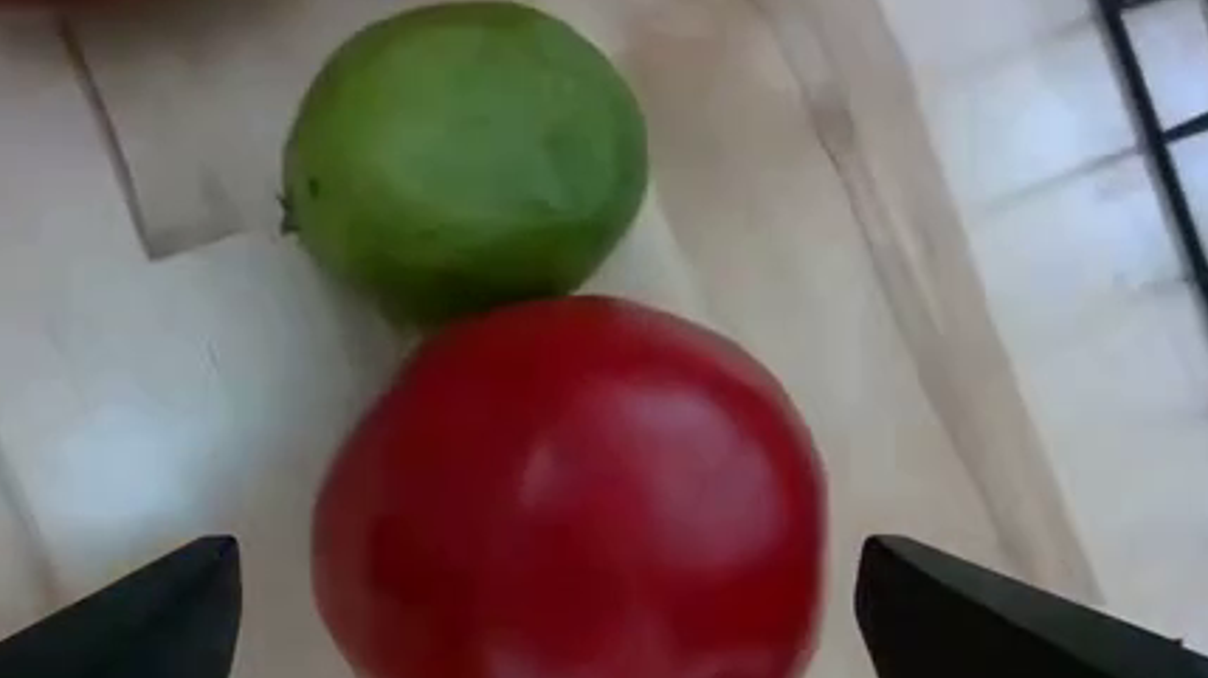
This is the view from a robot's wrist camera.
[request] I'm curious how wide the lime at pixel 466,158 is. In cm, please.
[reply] About 4.6 centimeters
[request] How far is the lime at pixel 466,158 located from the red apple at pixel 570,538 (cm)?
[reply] About 5.3 centimeters
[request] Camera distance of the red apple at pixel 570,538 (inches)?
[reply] About 3.9 inches
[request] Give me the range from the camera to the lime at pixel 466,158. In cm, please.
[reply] About 12.0 centimeters
